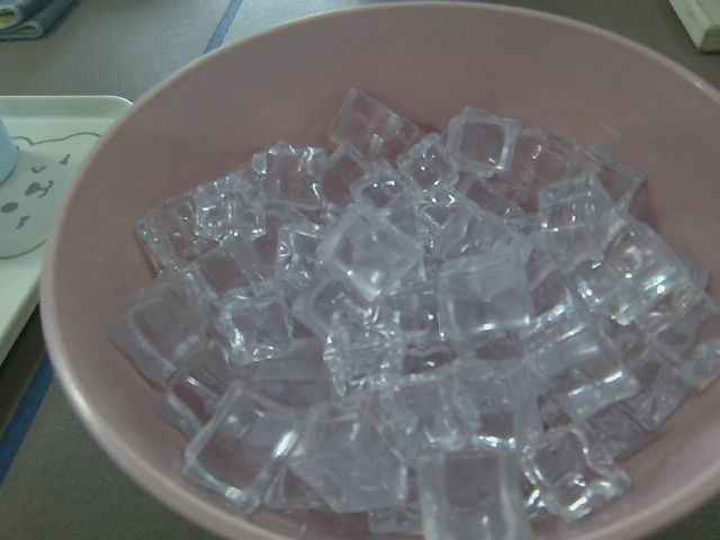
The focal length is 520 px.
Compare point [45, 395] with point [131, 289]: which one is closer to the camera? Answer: point [131, 289]
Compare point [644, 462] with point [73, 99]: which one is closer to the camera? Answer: point [644, 462]
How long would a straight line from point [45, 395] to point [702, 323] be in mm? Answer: 240 mm
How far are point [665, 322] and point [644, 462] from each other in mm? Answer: 38 mm
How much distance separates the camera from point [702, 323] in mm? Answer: 140 mm
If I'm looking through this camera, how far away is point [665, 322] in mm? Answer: 143 mm
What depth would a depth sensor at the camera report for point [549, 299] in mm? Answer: 159 mm
